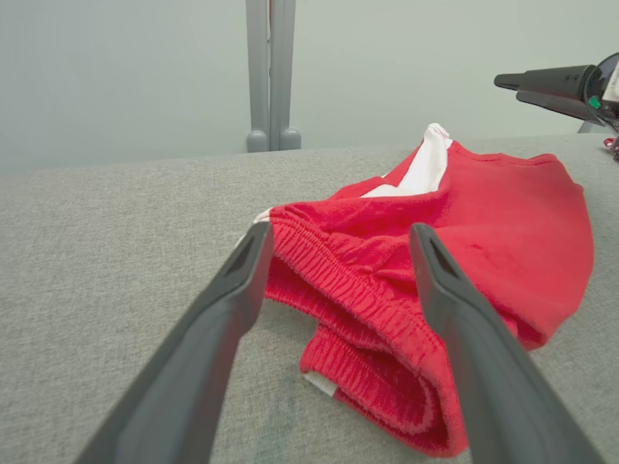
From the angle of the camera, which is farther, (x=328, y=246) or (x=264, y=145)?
(x=264, y=145)

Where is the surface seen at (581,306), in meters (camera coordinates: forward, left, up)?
(0.200, -0.174, -0.048)

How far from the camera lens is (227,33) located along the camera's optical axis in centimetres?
50.7

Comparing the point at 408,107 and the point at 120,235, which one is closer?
the point at 120,235

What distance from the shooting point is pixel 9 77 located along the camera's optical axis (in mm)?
461

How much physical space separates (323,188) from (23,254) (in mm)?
205

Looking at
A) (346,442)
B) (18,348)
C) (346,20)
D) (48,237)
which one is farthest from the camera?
(346,20)

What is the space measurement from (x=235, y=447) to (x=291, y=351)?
0.046 m

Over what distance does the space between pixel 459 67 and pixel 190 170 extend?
0.632 m

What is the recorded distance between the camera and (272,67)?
1.844 ft

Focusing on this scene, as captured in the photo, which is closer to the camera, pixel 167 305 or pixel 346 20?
pixel 167 305

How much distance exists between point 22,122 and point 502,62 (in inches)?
35.63

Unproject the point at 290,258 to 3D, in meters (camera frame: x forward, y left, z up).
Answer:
(0.147, 0.008, -0.012)

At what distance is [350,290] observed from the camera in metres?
0.143

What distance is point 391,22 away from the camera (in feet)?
1.844

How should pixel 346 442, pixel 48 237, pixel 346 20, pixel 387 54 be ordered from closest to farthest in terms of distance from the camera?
pixel 346 442
pixel 48 237
pixel 346 20
pixel 387 54

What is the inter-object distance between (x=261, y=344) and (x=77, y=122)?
0.544m

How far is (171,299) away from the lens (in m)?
0.188

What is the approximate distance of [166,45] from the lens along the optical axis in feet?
1.620

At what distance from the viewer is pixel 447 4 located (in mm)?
566

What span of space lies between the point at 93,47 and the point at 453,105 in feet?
2.246

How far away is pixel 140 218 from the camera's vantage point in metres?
0.236

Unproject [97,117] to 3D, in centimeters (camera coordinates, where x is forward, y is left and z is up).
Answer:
(53.2, 33.6, 18.3)
